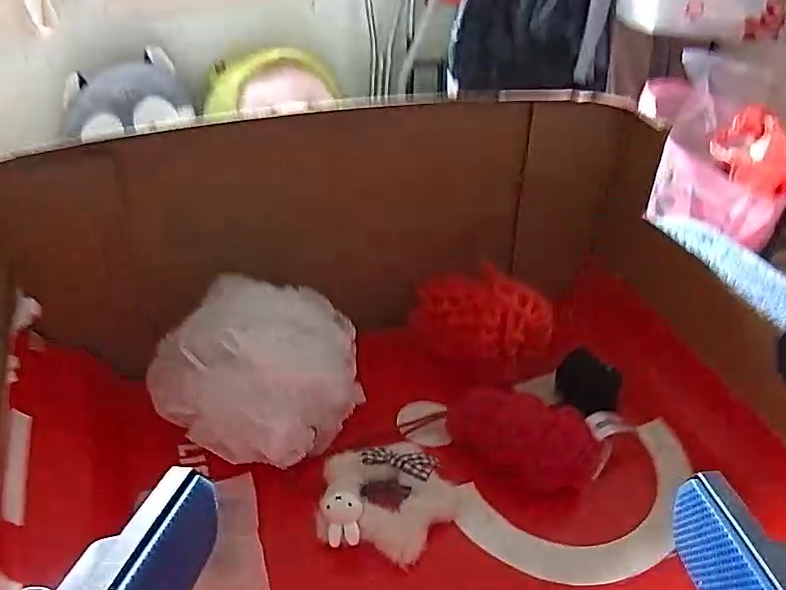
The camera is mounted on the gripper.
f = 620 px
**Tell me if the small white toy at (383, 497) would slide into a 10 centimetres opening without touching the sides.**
Yes.

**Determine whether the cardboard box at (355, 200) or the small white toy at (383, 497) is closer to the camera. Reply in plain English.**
Weighing the cardboard box at (355, 200) against the small white toy at (383, 497) for camera distance, the nearer is the small white toy.

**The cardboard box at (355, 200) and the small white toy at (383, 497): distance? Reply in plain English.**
The vector from the cardboard box at (355, 200) to the small white toy at (383, 497) has a length of 14.4 centimetres.

